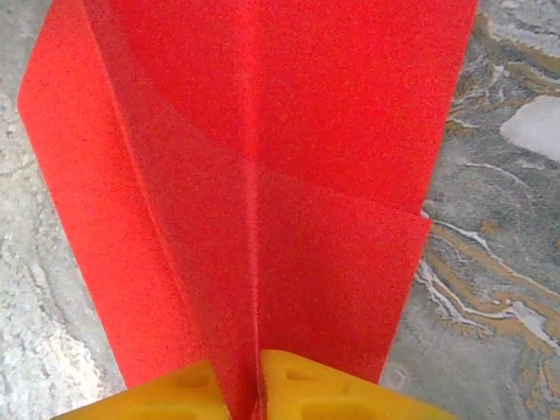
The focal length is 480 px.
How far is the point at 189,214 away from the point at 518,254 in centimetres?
6.5

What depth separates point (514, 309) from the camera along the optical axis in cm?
9.4

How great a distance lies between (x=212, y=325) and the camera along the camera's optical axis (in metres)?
0.089

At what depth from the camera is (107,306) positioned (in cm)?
10.3

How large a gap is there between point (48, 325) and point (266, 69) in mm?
75

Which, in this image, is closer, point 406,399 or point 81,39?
point 406,399

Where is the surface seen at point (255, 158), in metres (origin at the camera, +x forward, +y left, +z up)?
(0.100, 0.005, 0.011)

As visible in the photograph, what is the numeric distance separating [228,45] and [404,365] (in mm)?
76

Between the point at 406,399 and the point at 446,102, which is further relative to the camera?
the point at 446,102

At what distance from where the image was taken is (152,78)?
106 mm

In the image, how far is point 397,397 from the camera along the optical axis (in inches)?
2.90

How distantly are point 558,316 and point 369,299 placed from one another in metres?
0.035

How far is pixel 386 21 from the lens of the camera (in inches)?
3.90

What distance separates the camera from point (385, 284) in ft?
0.310

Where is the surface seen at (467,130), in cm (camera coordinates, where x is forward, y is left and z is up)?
(10.0, -3.8, 1.6)

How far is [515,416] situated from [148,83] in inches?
3.92

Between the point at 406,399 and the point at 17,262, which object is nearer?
the point at 406,399

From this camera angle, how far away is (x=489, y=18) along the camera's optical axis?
10.2 centimetres

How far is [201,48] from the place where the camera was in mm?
105

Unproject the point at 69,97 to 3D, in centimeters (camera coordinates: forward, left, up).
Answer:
(10.9, 5.0, 2.7)
